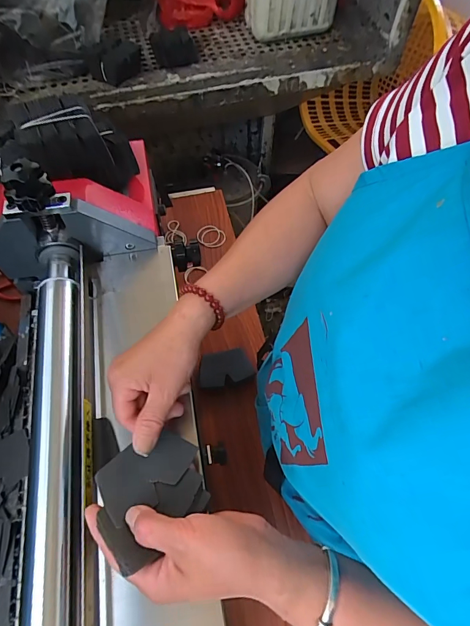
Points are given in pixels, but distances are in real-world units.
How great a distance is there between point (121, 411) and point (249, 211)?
1059 millimetres

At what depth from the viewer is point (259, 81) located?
0.829 metres

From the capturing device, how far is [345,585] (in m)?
0.269

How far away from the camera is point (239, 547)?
10.34 inches

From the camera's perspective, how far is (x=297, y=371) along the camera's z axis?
0.298m

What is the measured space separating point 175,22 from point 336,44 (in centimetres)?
40.9

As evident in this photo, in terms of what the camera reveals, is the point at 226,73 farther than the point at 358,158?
Yes

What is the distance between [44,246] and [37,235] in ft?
0.053

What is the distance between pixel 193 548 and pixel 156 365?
0.138m

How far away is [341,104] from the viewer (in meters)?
1.367

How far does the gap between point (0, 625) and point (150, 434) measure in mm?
233

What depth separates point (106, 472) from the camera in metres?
0.316

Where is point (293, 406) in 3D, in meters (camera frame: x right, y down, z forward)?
(0.046, 0.074, 0.303)

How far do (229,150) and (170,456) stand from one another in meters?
1.414

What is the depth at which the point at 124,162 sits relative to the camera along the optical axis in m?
0.518

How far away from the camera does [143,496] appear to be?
1.014ft

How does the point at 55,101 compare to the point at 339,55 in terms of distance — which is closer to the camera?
the point at 55,101

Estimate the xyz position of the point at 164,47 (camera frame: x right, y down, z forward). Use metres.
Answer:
(-0.150, -0.561, 0.793)

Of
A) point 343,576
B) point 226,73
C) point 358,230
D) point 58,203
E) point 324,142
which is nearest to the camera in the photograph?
point 358,230

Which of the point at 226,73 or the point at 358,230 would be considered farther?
the point at 226,73

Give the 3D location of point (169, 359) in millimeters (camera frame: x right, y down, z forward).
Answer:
(-57, 39, 324)

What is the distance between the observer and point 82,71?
833mm

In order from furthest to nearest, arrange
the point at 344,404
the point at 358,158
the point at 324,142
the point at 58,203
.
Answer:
the point at 324,142, the point at 58,203, the point at 358,158, the point at 344,404
